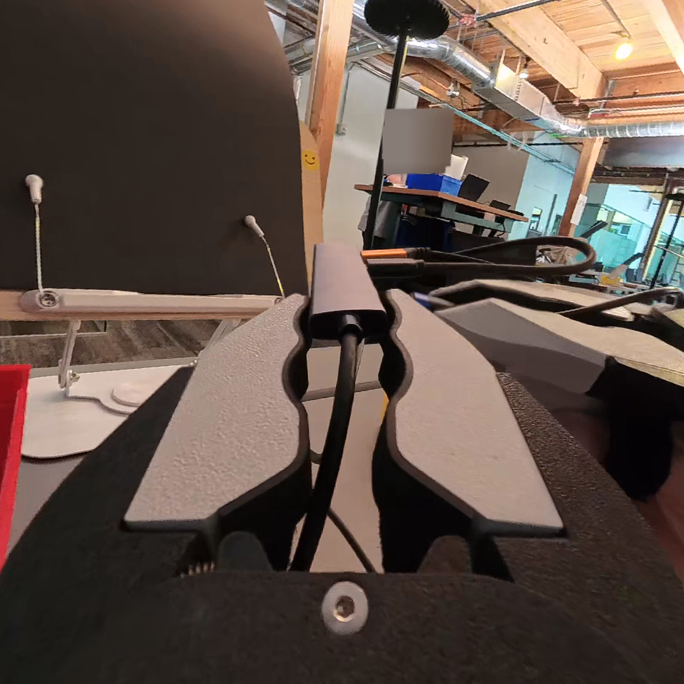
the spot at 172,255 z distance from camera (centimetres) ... 35.8
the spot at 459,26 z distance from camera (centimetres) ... 391.6
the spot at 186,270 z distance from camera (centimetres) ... 36.6
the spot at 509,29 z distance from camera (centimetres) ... 388.8
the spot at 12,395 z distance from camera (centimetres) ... 26.5
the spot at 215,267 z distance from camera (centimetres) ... 38.3
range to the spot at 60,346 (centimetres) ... 230.2
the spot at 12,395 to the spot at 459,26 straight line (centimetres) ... 509.4
